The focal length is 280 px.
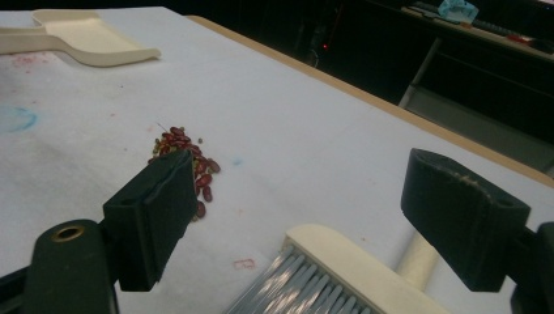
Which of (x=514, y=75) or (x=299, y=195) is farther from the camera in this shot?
(x=514, y=75)

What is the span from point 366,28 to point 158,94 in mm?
1693

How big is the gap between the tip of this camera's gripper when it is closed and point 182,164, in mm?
45

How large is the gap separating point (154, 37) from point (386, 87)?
1.521 metres

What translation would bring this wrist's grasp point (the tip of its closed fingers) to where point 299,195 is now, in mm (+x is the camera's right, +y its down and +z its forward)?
(13, 25, 142)

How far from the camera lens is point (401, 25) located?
3.319ft

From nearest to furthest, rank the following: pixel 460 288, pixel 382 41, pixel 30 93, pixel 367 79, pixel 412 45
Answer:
pixel 460 288, pixel 30 93, pixel 412 45, pixel 382 41, pixel 367 79

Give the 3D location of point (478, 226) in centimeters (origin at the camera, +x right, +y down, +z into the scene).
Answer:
(5.0, 1.7, 6.9)

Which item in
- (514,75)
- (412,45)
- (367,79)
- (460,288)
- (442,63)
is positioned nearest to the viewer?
(460,288)

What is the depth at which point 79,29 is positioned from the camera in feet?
1.395

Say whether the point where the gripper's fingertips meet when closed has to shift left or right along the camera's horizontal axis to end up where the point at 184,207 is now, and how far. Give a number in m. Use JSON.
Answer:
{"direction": "left", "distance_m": 0.038}

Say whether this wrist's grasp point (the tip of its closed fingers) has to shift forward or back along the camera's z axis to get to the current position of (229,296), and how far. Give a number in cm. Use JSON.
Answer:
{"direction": "forward", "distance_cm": 6.0}

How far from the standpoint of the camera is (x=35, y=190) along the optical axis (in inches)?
7.85

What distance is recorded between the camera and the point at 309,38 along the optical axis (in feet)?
6.156

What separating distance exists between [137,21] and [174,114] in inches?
12.61

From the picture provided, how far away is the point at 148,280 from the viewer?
0.068 m

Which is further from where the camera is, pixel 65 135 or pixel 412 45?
pixel 412 45

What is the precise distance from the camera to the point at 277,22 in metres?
1.583

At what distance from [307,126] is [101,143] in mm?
221

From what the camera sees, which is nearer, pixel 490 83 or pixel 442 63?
pixel 490 83

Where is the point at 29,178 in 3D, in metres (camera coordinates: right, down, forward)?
(-0.180, 0.015, 0.206)

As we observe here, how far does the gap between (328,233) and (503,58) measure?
41.23 inches

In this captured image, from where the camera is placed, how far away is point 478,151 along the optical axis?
43.6 centimetres

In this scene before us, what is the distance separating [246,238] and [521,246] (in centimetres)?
16.6

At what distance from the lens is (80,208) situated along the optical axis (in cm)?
19.5

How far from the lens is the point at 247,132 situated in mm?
313

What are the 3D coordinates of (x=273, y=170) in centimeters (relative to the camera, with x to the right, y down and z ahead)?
(-0.2, 1.2, 27.3)
